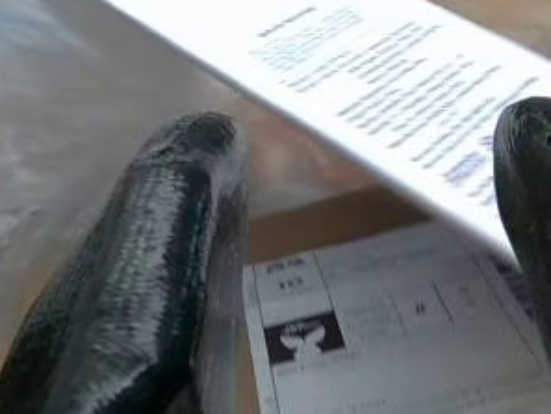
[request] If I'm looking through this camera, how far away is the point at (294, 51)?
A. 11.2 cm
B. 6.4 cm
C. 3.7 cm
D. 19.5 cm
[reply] D. 19.5 cm
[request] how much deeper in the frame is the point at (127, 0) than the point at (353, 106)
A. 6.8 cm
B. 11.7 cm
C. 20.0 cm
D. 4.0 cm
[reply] D. 4.0 cm
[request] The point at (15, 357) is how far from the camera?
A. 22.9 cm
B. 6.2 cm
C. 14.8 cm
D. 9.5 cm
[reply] B. 6.2 cm
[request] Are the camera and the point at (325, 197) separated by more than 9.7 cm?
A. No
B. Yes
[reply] B. Yes
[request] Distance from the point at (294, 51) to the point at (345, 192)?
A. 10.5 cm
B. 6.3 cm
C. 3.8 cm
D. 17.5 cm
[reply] B. 6.3 cm
